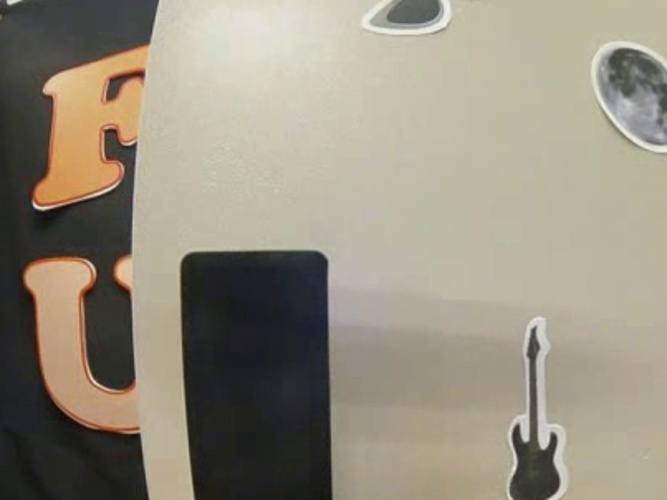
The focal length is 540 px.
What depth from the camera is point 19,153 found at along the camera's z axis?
2.603 ft

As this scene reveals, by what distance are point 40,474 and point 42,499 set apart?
0.159 feet

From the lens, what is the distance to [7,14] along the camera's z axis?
0.915 m

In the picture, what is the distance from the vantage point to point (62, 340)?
70.4 cm

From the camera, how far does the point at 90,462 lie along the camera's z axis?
0.668 meters

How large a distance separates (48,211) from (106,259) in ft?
0.498

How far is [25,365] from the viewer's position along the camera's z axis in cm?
70.7

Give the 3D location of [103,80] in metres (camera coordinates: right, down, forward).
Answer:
(-0.376, -0.335, 0.805)

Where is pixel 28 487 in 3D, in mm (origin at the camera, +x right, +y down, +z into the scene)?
(-485, 400, 671)

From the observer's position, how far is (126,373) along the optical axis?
26.69 inches

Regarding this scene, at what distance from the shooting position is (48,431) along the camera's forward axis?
0.684 m

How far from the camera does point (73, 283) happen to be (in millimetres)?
717

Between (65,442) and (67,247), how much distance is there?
32.9 cm

